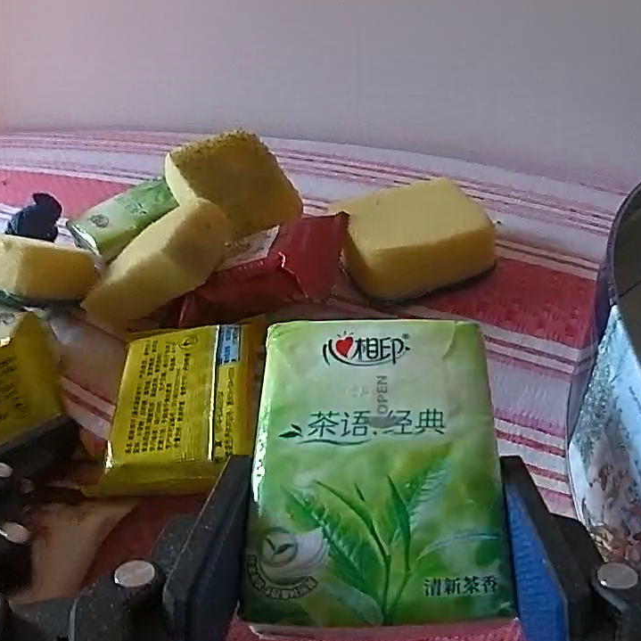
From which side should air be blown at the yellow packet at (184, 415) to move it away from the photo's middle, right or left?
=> right
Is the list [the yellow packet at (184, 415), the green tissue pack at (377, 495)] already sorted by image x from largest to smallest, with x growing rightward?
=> no
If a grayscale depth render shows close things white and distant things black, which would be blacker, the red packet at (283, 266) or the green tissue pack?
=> the red packet
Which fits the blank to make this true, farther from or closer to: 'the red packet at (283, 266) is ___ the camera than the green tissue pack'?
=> farther from
